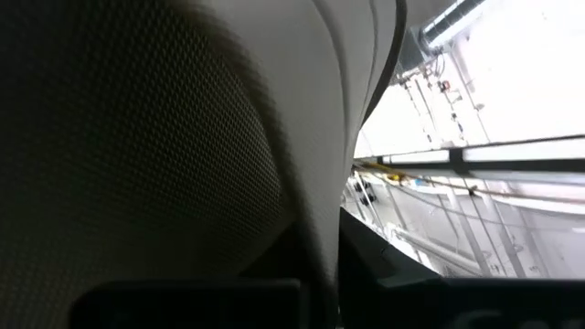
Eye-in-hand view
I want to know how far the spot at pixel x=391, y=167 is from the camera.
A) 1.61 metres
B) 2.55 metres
B

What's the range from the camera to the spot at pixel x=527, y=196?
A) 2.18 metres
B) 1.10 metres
A

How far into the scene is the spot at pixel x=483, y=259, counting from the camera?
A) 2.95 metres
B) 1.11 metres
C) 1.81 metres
A

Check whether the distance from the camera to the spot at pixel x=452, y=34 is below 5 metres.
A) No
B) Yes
B

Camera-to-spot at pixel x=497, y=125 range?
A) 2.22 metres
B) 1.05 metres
A

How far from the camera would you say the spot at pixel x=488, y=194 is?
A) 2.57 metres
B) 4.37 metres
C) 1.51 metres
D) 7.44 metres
A

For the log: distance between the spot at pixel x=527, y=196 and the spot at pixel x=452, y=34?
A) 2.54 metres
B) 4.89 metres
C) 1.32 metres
C

